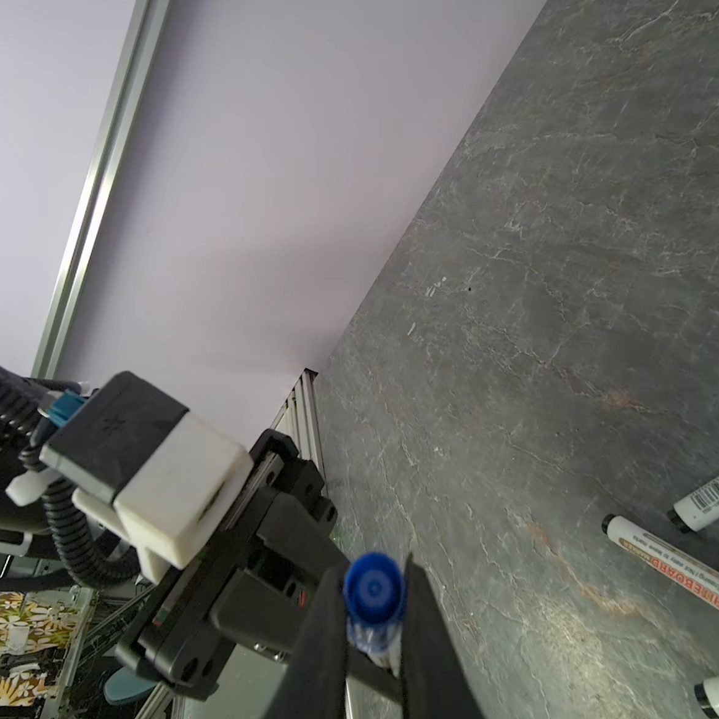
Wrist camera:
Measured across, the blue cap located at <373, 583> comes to 1.2 centimeters.
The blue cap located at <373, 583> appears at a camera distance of 8.1 centimeters.
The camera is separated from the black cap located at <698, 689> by 18.6 centimeters.
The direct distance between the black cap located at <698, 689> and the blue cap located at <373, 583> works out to 20.5 centimeters.
